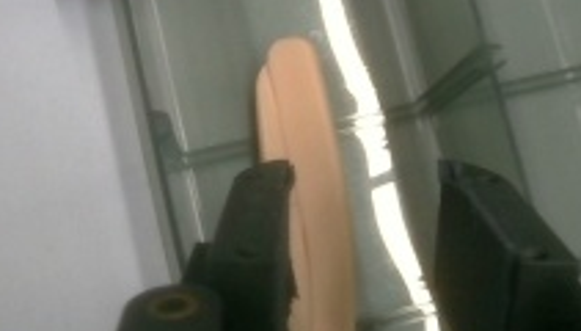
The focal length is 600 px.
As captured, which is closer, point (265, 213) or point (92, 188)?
point (265, 213)

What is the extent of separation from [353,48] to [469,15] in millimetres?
32

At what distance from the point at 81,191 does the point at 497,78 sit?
0.352 feet

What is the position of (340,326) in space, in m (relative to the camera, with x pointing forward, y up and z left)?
(0.130, -0.035, -0.011)

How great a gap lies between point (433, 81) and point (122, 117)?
77 mm

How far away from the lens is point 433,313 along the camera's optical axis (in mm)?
144

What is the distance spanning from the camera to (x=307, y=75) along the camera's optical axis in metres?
0.139

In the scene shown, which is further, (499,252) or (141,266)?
(141,266)

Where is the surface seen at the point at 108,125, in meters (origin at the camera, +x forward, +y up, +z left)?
(0.145, 0.010, 0.043)

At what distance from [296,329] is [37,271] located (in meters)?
0.061

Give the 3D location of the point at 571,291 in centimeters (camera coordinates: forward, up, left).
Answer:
(7.0, -1.5, -3.4)

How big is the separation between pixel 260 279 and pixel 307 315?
0.062 m

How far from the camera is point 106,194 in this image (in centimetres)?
14.3

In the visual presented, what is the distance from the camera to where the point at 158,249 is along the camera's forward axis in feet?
0.466

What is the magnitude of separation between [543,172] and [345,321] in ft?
0.215

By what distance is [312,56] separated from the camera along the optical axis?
14.0 centimetres

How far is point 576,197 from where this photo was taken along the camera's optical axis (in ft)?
0.497

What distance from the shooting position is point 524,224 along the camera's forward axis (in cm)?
7.7

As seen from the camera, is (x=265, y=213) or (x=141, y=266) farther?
(x=141, y=266)

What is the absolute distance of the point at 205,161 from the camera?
0.145 m

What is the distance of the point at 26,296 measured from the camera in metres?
0.138
